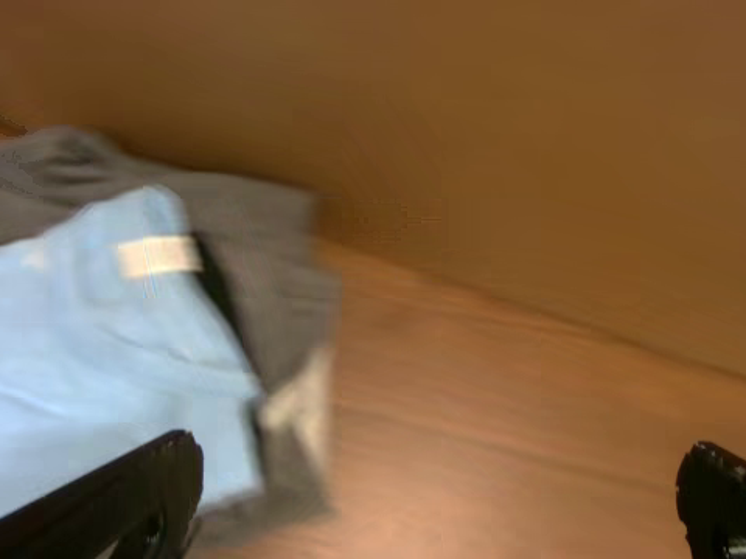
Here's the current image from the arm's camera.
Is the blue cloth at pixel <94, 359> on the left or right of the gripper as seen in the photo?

Left

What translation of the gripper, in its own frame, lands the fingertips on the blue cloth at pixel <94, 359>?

224 mm left, 115 mm down, 195 mm forward

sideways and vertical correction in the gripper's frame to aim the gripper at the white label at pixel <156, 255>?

205 mm left, 70 mm down

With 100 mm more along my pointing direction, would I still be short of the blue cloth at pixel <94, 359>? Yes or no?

Yes

